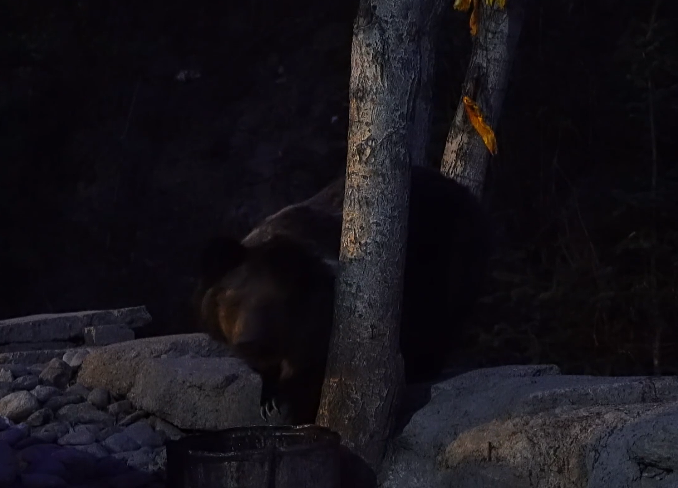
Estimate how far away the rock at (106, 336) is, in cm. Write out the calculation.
Edges: (84, 337), (134, 331)
Real size: about 29.8 cm
Size in pixels = sqrt((134 - 84)^2 + (337 - 331)^2) = 50 px
Focal length: about 940 px
Depth = focal length * real size / size in pixels = 940 * 29.8 / 50 = 560.2 cm
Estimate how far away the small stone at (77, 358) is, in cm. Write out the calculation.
Edges: (64, 354), (88, 353)
Real size: about 12.7 cm
Size in pixels = sqrt((88 - 64)^2 + (354 - 353)^2) = 24 px
Depth = focal length * real size / size in pixels = 940 * 12.7 / 24 = 497.4 cm
